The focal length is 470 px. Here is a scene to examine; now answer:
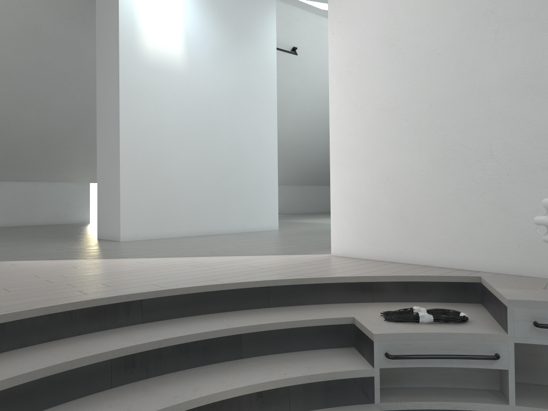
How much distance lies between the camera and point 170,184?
631 centimetres

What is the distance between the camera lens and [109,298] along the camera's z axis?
2.51m

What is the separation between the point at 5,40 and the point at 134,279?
588 cm

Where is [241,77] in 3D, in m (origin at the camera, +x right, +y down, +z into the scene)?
(-0.49, -1.71, 7.16)

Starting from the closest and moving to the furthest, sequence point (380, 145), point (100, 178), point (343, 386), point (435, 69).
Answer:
point (343, 386)
point (435, 69)
point (380, 145)
point (100, 178)

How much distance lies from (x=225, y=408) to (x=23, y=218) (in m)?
9.09

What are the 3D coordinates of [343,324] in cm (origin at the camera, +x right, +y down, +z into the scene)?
(40, 76, 271)

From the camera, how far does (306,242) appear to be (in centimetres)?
541

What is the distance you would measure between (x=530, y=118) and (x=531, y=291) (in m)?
1.13

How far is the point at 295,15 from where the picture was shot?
918cm

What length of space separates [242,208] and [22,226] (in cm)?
532

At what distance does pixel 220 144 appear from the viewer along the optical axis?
687 centimetres

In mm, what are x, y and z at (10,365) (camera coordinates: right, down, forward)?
(-1098, 727, 1976)

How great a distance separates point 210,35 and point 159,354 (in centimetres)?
540

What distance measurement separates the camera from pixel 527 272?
3001mm

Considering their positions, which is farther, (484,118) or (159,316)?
(484,118)

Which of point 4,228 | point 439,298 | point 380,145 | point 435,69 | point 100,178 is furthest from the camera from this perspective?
point 4,228

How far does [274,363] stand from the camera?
2.47 metres

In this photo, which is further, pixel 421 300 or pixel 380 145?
pixel 380 145

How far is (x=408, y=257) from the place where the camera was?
11.9 ft

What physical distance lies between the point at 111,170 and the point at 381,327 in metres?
4.50

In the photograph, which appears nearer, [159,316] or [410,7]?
[159,316]

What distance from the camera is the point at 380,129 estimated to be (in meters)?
3.82
